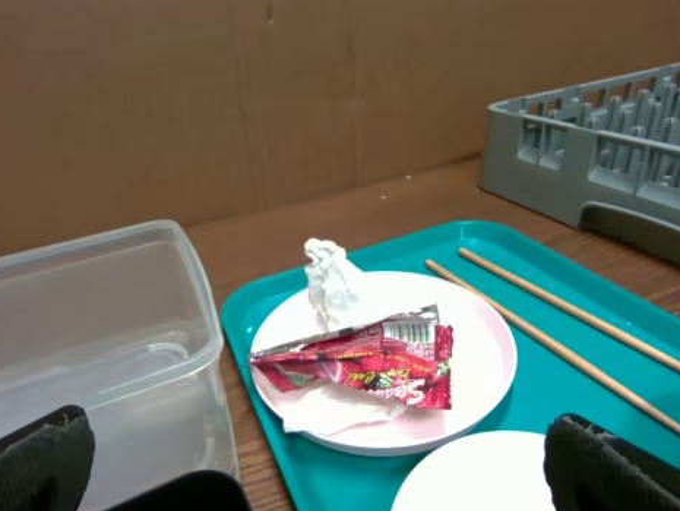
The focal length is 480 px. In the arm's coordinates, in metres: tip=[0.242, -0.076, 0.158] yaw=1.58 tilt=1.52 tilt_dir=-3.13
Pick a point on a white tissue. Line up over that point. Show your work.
White tissue: pixel (331, 278)
Spot straight below the gripper: below the image
Gap right in the image ≈ 0.000 m
Gap up in the image ≈ 0.207 m
Image right, in the arm's axes = (cos(yaw), sin(yaw)) = (cos(1.58), sin(1.58)) = (-0.009, 1.000)
Image up, in the arm's axes = (-sin(yaw), cos(yaw)) = (-1.000, -0.009)
Move = gap right · image right + gap up · image up = 0.000 · (-0.009, 1.000) + 0.207 · (-1.000, -0.009) = (-0.207, -0.002) m
New position = tip + move = (0.242, -0.076) + (-0.207, -0.002) = (0.035, -0.078) m
Distance to move = √((-0.207)² + (-0.002)²) = 0.207 m
Lined up to begin with (within 0.02 m)? 0.207 ≥ 0.02, so no
